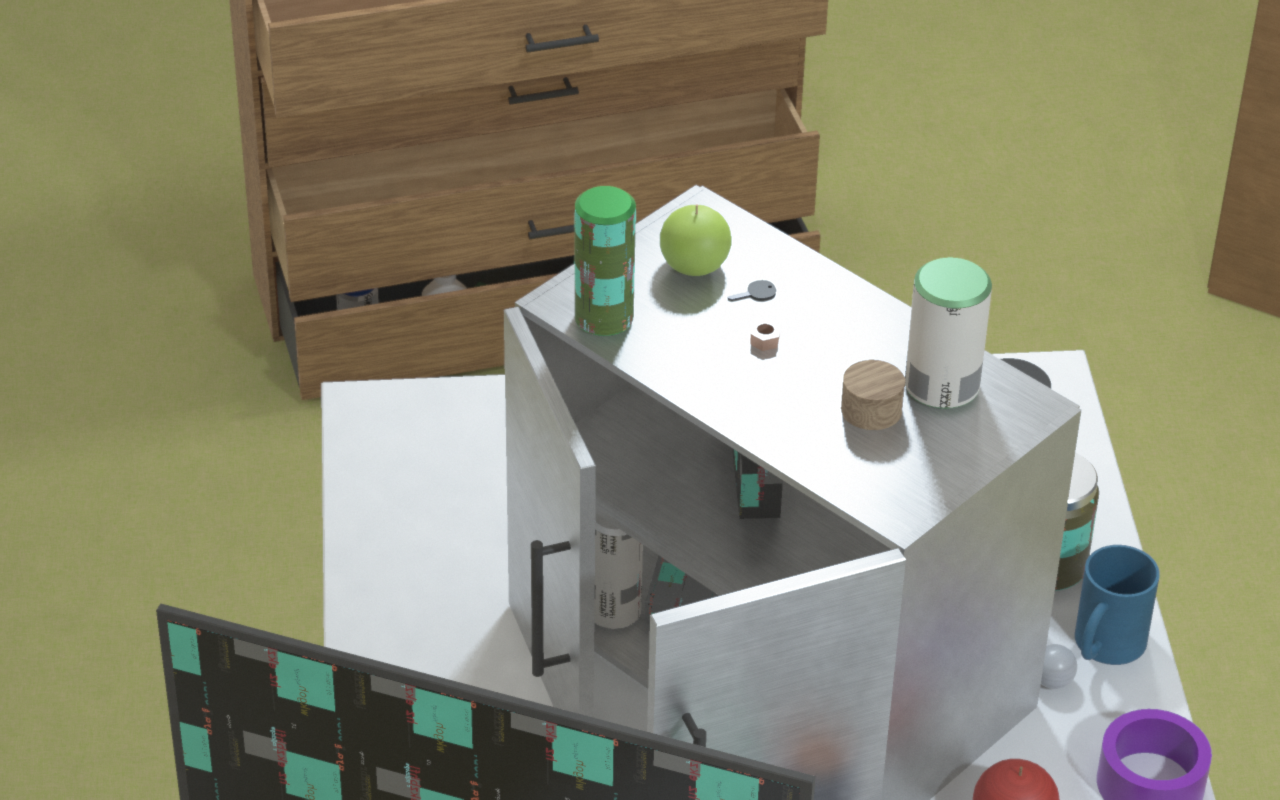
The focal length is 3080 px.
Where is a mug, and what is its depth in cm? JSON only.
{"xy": [1116, 604], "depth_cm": 292.0}
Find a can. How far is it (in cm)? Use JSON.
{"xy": [604, 260], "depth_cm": 268.0}
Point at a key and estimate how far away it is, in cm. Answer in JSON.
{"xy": [757, 291], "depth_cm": 278.8}
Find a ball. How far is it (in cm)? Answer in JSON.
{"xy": [1058, 667], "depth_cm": 292.0}
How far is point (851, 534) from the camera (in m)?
2.824
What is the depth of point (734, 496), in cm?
286.0
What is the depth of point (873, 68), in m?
5.100
